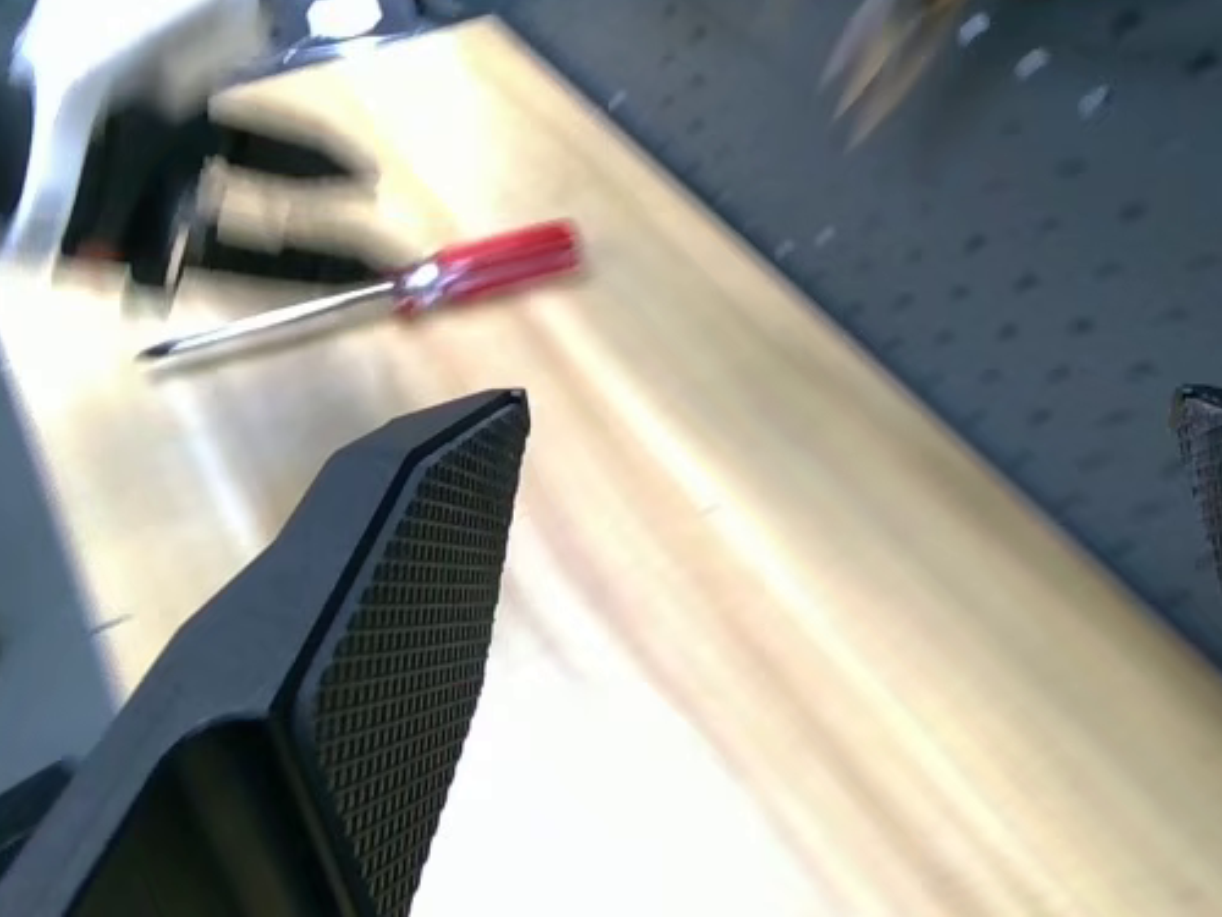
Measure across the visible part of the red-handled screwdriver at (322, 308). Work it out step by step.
Real size ≈ 19.8 cm
Endpoints: (137, 355), (578, 244)
Size in pixels = √((578 − 137)² + (355 − 244)²) = 455 px
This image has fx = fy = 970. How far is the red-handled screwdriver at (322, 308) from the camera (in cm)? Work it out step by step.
Distance = focal length × real size ÷ size in pixels = 970 × 19.8 ÷ 455 = 42.2 cm
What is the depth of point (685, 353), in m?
0.446
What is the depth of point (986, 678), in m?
0.347
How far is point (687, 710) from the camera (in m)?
0.332
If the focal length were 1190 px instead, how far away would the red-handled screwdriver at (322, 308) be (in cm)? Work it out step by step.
Distance = focal length × real size ÷ size in pixels = 1190 × 19.8 ÷ 455 = 51.8 cm
